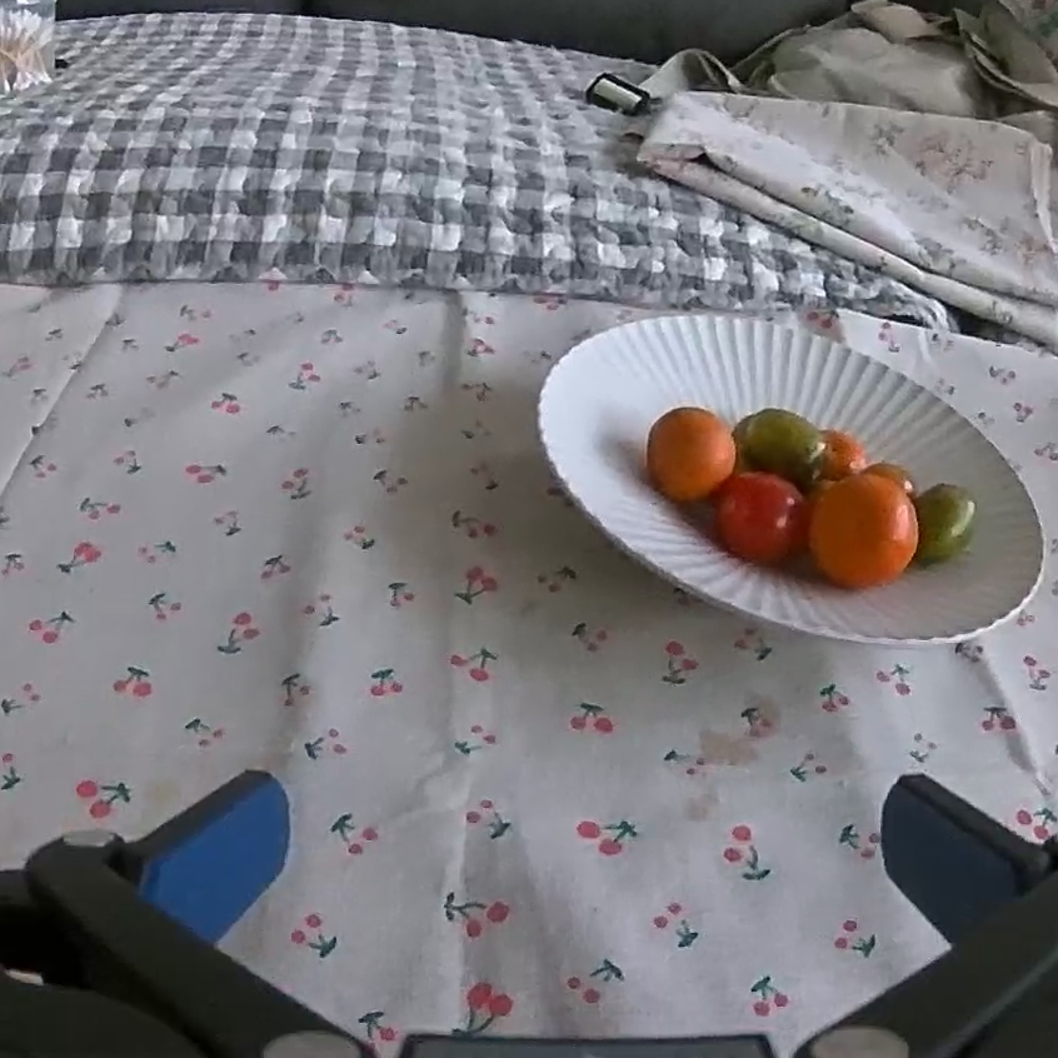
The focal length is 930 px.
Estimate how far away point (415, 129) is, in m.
0.52
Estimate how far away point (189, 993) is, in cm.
6.8
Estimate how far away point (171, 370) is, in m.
0.41
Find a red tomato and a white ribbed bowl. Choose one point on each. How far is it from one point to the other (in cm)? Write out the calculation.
Red tomato: at (759, 509), depth ~ 34.6 cm
White ribbed bowl: at (613, 385), depth ~ 39.5 cm
Gap across the image ~ 7.7 cm
Depth gap = 39.5 - 34.6 = 4.9 cm
Distance = sqrt(gap across the image**2 + depth gap**2) = sqrt(7.7**2 + 4.9**2) = 9.1 cm
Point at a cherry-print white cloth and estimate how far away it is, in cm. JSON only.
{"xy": [30, 565], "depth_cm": 30.7}
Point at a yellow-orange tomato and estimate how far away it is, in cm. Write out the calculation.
Position in the image: (690, 448)
Edge pixels: (692, 408), (692, 500)
Size in pixels = 500 - 408 = 92 px
Real size ~ 3.6 cm
Depth = focal length * real size / size in pixels = 930 * 3.6 / 92 = 36.4 cm
